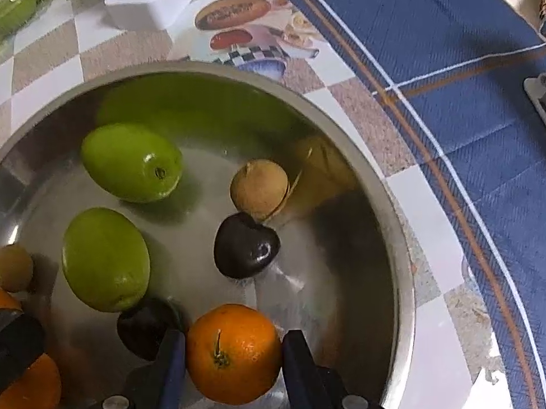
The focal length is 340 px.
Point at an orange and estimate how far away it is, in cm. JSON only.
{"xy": [235, 352], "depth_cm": 11.1}
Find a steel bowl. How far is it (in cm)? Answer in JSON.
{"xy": [394, 260], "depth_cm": 11.4}
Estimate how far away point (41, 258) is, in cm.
17.5
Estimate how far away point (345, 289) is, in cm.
13.8
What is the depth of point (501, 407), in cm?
11.7
